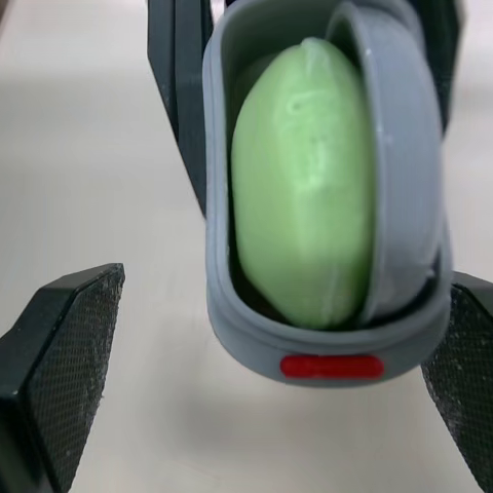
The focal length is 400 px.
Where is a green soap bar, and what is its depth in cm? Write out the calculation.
Position in the image: (303, 154)
Endpoints: (302, 42), (302, 326)
Apparent size = 326 − 42 = 284 px
Actual size ≈ 4.4 cm
Distance = focal length × actual size / apparent size = 400 × 4.4 / 284 = 6.2 cm
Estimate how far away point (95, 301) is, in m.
0.082
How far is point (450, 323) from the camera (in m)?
0.078
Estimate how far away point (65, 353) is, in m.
0.066
